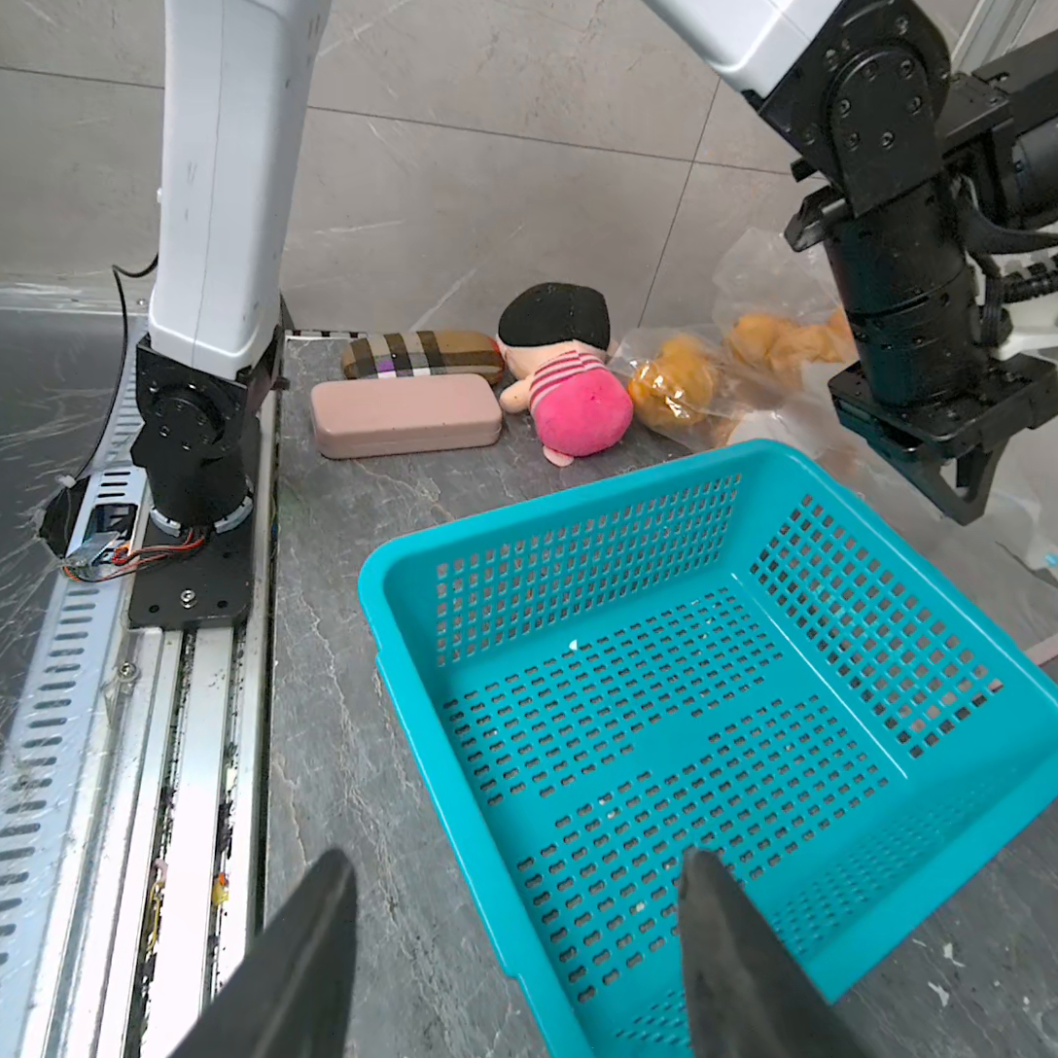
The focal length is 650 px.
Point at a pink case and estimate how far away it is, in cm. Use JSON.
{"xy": [377, 416], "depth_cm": 55.7}
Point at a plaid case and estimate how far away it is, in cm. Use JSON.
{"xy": [436, 351], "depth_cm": 62.8}
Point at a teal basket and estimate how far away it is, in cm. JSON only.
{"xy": [682, 659], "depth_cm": 47.3}
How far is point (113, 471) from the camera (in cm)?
48.4
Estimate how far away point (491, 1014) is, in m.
0.311
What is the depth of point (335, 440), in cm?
54.1
